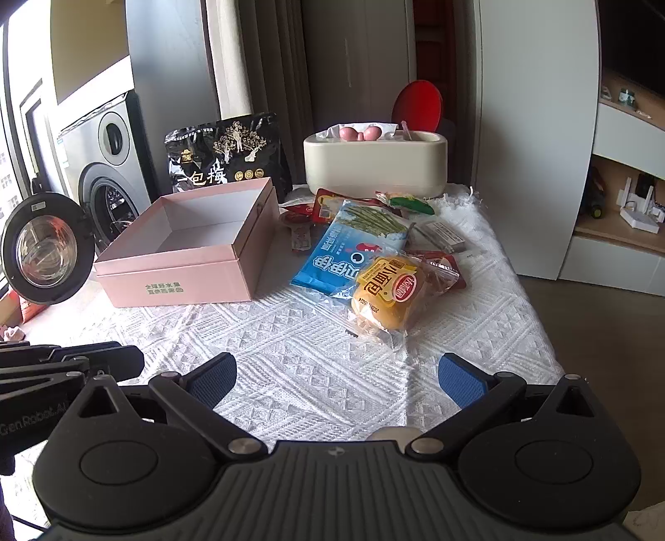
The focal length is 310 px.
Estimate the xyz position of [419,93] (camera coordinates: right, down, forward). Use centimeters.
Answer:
(20.8, -47.4, 65.4)

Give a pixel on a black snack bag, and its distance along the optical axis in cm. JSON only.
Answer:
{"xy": [227, 152], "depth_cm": 48.8}

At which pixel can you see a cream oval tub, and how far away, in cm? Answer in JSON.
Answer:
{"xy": [374, 162], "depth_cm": 45.4}

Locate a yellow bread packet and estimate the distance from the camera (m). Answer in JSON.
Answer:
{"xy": [389, 291], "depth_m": 0.247}

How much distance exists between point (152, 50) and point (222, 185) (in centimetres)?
56.2

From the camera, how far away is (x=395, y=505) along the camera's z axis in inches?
1.67

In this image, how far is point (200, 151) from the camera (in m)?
0.487

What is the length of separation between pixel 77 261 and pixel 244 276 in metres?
1.248

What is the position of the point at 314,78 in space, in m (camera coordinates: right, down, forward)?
(-0.065, -0.589, 0.757)

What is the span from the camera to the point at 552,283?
1069 mm

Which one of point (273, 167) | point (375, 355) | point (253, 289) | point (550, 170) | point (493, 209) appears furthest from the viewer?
point (493, 209)

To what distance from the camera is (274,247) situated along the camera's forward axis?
394 mm

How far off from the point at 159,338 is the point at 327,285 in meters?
0.181

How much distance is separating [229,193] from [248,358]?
0.282 meters

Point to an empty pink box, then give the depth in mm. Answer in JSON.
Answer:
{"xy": [187, 254], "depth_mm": 275}

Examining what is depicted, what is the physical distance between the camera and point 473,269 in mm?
325

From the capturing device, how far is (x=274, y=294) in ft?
1.043

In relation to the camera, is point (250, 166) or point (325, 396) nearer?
point (325, 396)

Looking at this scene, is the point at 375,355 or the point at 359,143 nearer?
the point at 375,355

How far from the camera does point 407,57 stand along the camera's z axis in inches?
27.53

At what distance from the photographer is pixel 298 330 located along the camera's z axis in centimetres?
27.4

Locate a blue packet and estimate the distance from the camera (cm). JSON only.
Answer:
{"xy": [353, 250], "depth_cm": 31.7}
